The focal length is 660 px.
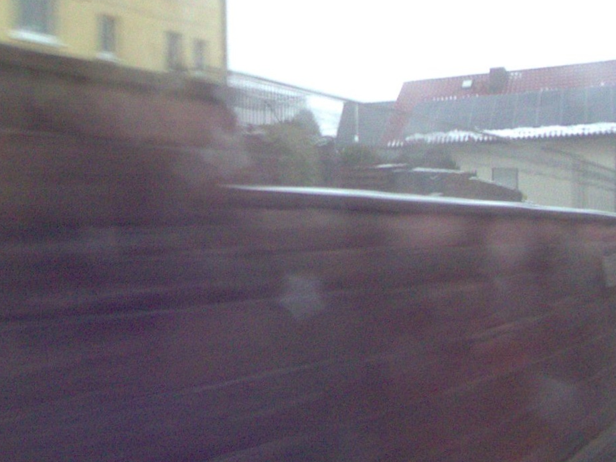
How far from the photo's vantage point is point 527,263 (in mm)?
3976

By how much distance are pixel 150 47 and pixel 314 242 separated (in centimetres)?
92

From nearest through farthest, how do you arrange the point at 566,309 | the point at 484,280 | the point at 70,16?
the point at 70,16, the point at 484,280, the point at 566,309

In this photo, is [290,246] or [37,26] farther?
[290,246]

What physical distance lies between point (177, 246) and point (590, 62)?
3929 centimetres

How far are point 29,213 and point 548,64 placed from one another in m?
40.0

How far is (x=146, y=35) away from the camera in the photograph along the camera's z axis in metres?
2.12

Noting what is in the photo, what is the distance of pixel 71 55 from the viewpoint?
6.43 feet

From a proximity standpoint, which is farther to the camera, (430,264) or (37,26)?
(430,264)

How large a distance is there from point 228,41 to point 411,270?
1226mm

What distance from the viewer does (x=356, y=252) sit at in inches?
107

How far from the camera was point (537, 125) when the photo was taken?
3385 cm

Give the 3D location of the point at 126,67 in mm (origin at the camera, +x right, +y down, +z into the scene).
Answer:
(-519, -452, 1846)

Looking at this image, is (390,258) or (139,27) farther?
(390,258)

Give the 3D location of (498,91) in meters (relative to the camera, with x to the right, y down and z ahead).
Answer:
(9.95, -7.18, 37.11)

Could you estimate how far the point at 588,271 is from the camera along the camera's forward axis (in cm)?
474

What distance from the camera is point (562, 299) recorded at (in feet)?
14.4

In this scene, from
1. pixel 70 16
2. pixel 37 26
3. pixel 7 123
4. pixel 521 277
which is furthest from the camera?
pixel 521 277

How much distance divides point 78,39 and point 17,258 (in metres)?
0.69

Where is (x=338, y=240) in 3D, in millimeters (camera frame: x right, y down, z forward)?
(108, 33, 2636)

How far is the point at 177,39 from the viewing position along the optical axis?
2.25m

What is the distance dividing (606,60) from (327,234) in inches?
1525

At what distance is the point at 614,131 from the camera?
32.2 meters
